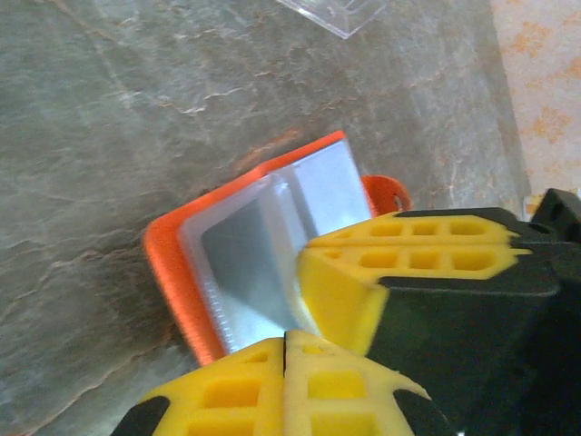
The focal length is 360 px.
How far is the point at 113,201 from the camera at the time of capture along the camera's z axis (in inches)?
4.63

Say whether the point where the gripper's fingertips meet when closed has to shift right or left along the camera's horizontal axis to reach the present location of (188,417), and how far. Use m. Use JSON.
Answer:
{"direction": "left", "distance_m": 0.017}

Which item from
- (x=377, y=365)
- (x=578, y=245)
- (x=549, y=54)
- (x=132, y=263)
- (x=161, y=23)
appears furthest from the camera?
(x=549, y=54)

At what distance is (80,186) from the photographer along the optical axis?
11.1 centimetres

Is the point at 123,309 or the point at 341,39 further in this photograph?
the point at 341,39

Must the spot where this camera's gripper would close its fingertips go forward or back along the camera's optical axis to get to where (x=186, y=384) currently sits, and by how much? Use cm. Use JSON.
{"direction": "back", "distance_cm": 2.7}

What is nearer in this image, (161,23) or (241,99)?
(161,23)

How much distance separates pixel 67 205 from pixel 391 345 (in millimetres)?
103

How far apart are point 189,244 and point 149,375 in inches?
1.77

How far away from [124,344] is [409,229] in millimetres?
100

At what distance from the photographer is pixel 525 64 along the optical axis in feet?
1.909

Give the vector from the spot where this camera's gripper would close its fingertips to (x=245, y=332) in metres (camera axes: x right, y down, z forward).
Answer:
(-0.017, 0.008, 0.041)

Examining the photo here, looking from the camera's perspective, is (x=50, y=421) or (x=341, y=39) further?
(x=341, y=39)

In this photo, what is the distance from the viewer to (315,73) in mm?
207

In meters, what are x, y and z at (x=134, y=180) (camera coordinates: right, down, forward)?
(-0.053, -0.013, 0.124)

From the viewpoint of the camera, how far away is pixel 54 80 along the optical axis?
0.111 meters

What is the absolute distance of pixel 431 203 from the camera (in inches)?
11.47

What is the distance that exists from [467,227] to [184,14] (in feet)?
0.454

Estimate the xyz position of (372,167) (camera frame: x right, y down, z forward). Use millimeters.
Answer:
(57, -34, 235)

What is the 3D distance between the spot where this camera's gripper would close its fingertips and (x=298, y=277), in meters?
0.034

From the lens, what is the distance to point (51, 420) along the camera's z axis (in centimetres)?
9.8

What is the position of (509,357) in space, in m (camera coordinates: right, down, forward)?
(0.055, 0.034, 0.087)

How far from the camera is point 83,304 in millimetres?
107

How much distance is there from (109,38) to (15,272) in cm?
8.4

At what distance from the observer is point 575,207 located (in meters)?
0.116

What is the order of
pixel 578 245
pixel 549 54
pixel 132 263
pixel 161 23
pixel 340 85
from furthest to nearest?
pixel 549 54
pixel 340 85
pixel 161 23
pixel 132 263
pixel 578 245
